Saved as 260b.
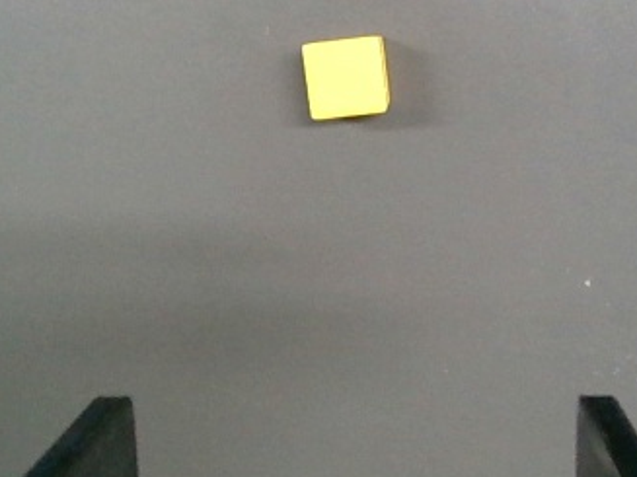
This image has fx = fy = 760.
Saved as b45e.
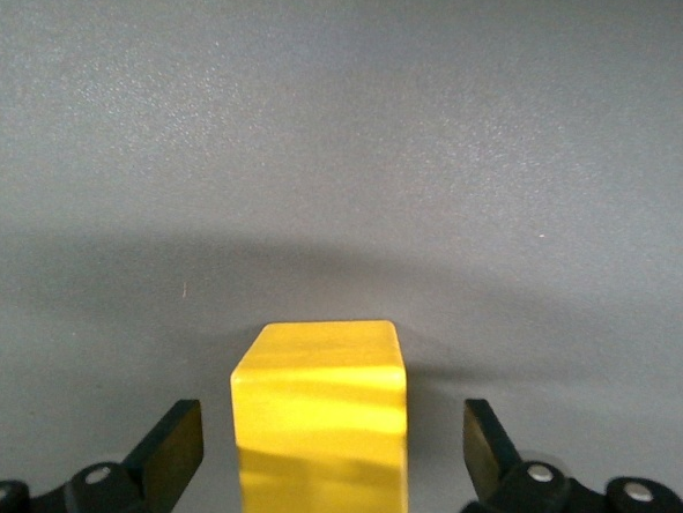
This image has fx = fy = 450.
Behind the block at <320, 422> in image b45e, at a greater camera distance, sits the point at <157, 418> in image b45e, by 0.058 m.
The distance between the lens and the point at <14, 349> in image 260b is 0.623 m.
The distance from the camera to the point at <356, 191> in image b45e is 0.170 m.
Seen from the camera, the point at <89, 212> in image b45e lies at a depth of 0.174 m.
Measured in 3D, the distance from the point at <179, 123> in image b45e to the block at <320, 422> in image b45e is 0.119 m.
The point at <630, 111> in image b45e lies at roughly 0.163 m from the camera.
